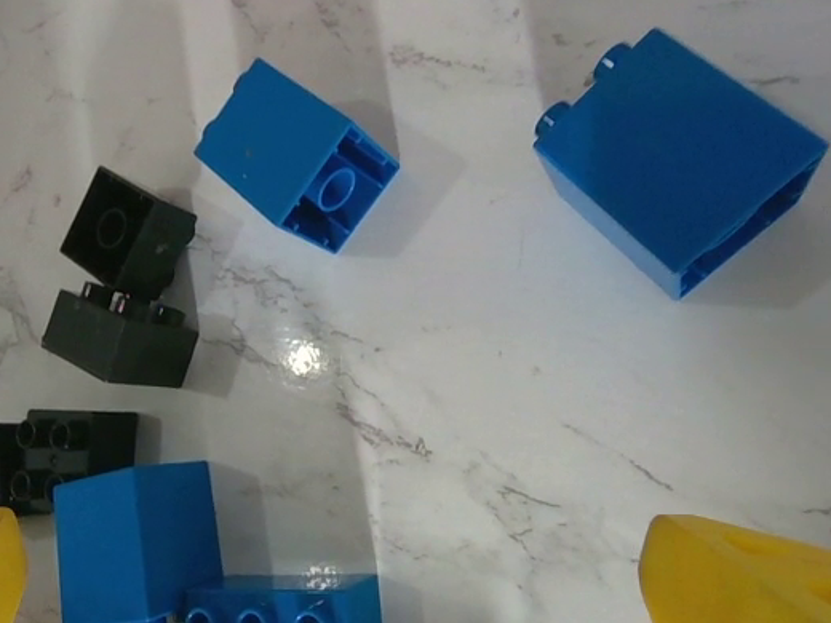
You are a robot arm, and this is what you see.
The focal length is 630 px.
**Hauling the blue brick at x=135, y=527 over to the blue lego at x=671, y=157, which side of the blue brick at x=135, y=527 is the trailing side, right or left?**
left

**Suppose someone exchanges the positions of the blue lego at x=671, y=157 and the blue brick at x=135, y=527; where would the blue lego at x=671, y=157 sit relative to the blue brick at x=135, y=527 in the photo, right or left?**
left

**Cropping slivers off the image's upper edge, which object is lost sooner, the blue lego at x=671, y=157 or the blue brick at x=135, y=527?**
the blue lego

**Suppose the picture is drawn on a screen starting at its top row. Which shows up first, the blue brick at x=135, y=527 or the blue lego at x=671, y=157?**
the blue lego

